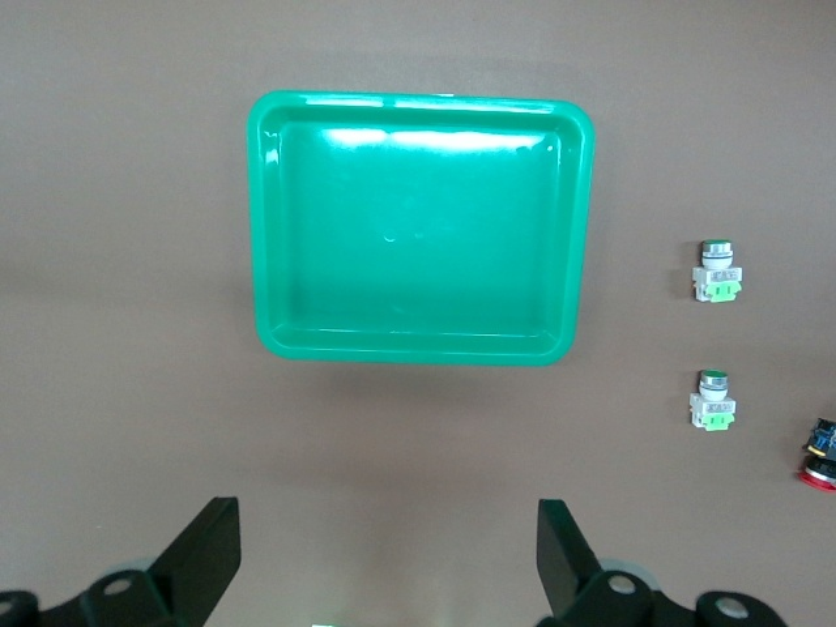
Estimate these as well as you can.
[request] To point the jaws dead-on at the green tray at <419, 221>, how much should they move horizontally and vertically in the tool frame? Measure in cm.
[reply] 0.7 centimetres to the right, 13.1 centimetres up
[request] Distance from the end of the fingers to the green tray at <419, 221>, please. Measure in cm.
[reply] ~39.6 centimetres
